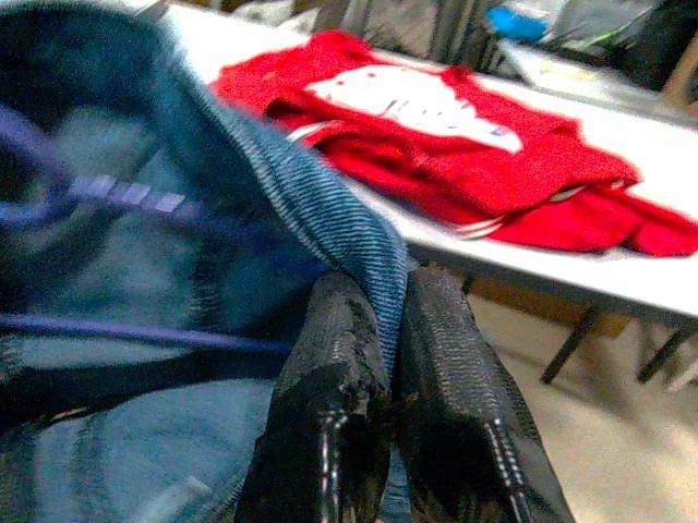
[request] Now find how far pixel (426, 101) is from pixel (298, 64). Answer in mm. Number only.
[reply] 176
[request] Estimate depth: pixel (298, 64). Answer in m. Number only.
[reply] 0.55
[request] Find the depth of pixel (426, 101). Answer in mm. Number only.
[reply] 475
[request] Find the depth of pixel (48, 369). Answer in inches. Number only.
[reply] 6
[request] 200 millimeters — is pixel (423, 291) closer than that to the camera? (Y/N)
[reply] Y
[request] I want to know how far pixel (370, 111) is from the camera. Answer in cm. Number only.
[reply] 43
